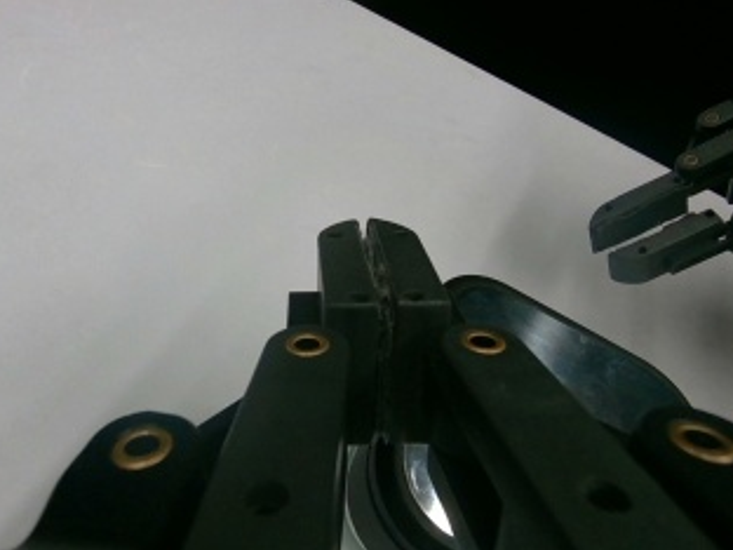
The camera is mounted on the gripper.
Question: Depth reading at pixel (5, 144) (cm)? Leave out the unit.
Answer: 22.0

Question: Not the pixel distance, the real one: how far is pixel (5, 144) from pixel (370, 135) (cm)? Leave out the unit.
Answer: 19.7

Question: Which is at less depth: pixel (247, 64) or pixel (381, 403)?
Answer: pixel (381, 403)

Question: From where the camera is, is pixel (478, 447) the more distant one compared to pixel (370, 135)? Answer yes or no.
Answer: No.

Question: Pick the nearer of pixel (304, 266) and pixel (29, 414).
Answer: pixel (29, 414)

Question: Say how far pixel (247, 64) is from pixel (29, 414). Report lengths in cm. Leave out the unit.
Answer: 25.0

